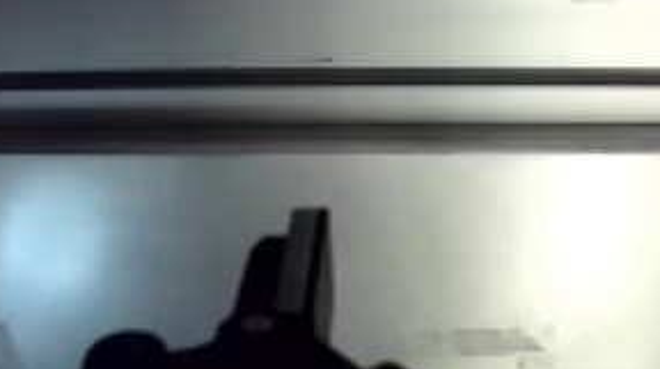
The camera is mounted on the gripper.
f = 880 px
I want to know how far the spot at pixel [83, 127] is from the camera. I need it in cm.
39.8 cm

I want to know how far the spot at pixel [115, 127] is from the camera. I need it in cm.
39.7 cm

I want to know how far the spot at pixel [12, 303] is from the camera. I need it in cm.
45.1 cm

I want to know how far the spot at pixel [656, 356] is from the camera. I need it in cm.
45.0 cm

I want to know how far the spot at pixel [218, 173] is from the camera. I need it in cm.
39.2 cm

